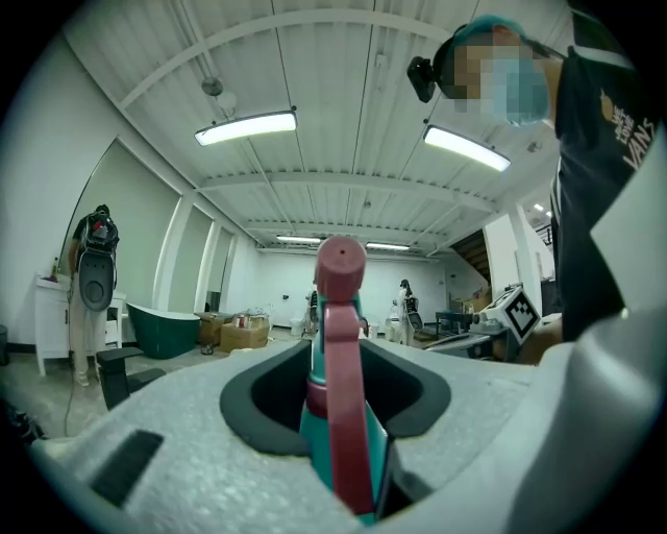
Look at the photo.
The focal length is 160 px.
Camera distance of the point at [212, 326]? Use cm. Number only.
218
I wonder if the point at [472, 219] is further away from the camera than the point at [393, 174].
yes
Which is closer to the camera if you compare the point at [444, 265] and the point at [418, 335]?
point at [418, 335]
Please tell me the depth of the point at [440, 211] as seen from the camera. Use cm. Number only.
283
From where this photo was taken, how far away is the point at [436, 189]? Use cm. Number only.
219
